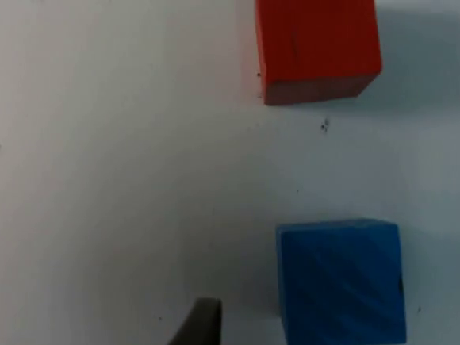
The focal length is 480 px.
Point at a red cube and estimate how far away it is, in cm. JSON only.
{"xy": [318, 45], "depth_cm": 21.4}
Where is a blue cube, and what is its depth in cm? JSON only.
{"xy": [341, 293], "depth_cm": 20.5}
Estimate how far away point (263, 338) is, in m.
0.26
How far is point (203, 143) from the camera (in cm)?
26.3
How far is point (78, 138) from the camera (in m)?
0.27
